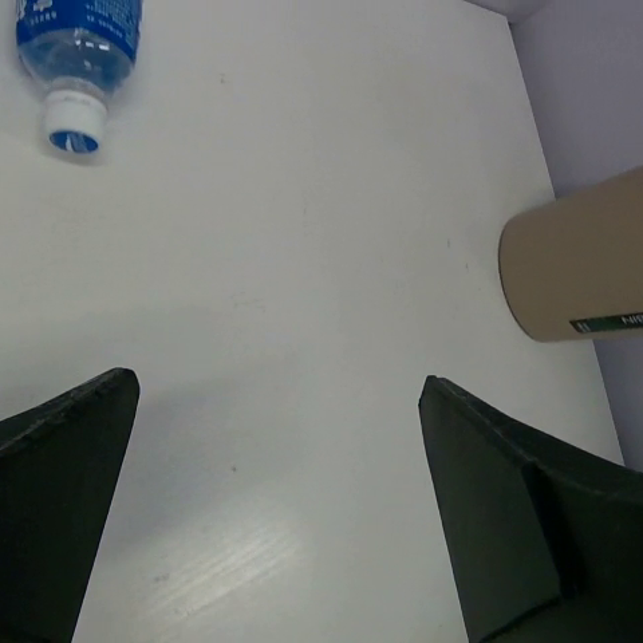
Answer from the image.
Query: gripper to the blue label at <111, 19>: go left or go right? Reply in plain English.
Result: To line up with the blue label at <111, 19>, the gripper must shift left.
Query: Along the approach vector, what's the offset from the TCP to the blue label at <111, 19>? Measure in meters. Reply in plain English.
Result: To be level with the blue label at <111, 19>, the gripper must still advance 0.214 meters.
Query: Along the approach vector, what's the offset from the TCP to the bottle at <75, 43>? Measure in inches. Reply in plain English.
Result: Along the tool axis, the bottle at <75, 43> sits beyond the tool tip by 7.9 inches.
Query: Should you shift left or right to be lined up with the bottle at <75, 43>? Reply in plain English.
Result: In this image, the bottle at <75, 43> sits on the gripper's left.
